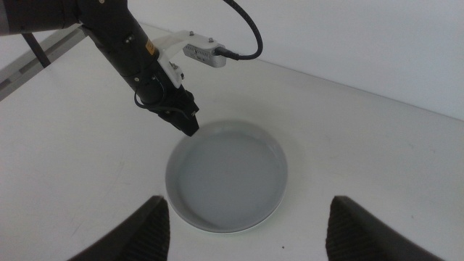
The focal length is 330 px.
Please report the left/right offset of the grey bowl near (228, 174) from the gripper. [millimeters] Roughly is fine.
14 mm to the left or so.

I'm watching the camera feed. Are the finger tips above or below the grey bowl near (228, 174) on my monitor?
In the image, the finger tips are below the grey bowl near (228, 174).

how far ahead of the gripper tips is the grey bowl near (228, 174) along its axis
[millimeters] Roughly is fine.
The grey bowl near (228, 174) is 360 mm ahead.

